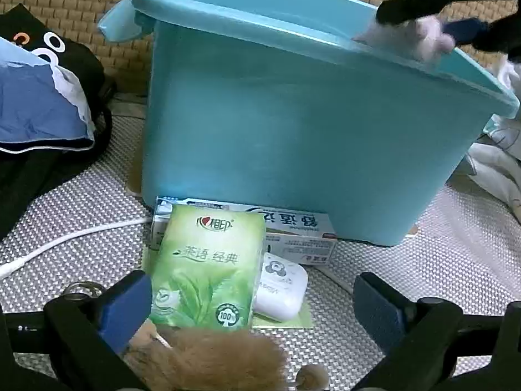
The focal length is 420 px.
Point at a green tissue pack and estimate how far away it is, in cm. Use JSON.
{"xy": [206, 270], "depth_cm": 20.3}
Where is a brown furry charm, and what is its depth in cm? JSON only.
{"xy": [175, 360], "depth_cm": 15.7}
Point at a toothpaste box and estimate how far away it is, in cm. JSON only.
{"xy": [305, 237], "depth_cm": 26.8}
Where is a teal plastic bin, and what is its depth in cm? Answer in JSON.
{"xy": [271, 110], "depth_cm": 23.8}
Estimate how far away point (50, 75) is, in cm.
30.9
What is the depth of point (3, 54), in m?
0.287
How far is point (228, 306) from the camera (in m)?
0.193
